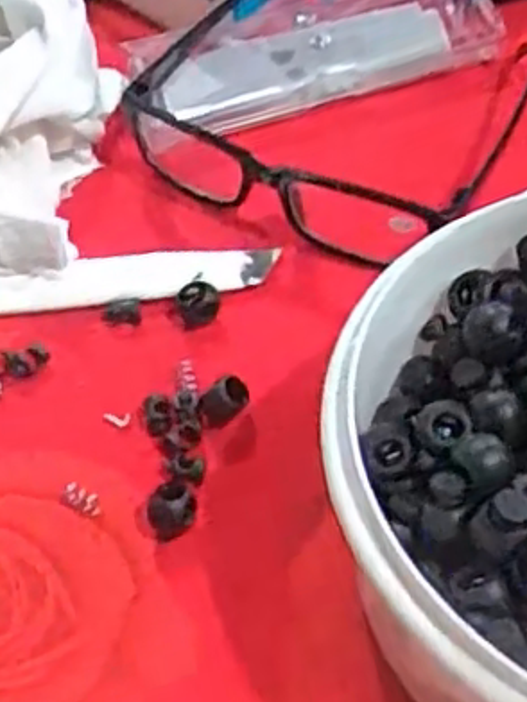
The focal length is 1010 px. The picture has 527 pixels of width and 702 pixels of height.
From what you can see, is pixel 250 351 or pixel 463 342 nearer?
pixel 463 342

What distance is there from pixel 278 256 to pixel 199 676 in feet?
0.52

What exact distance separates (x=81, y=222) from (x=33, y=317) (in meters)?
0.07

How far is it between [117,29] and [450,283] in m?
0.25

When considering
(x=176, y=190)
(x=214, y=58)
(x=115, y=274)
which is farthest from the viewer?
(x=214, y=58)

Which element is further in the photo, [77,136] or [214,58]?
[214,58]

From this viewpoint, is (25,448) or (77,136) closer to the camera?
(25,448)

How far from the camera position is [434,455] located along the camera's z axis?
0.864ft

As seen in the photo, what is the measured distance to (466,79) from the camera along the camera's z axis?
0.44 m

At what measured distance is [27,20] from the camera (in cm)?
39.0

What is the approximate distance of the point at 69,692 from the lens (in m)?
0.27

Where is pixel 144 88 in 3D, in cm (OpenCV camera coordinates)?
(-4.6, -10.1, 38.6)

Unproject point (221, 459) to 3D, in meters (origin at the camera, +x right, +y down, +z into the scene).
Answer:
(-0.014, 0.035, 0.320)

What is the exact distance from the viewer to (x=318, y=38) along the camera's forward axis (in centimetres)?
43.0

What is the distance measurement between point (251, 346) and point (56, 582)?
10.8cm

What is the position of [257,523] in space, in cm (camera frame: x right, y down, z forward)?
(-0.2, 5.3, 31.0)

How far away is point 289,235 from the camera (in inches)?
15.17

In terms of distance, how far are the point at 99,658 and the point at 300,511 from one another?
7.7cm

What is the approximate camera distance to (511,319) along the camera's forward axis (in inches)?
10.72

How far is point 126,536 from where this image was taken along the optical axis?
11.96 inches

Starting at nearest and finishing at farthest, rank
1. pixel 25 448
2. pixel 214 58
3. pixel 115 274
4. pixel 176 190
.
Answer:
1. pixel 25 448
2. pixel 115 274
3. pixel 176 190
4. pixel 214 58

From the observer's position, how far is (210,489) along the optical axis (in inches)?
12.38

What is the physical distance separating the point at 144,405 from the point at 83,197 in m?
0.12
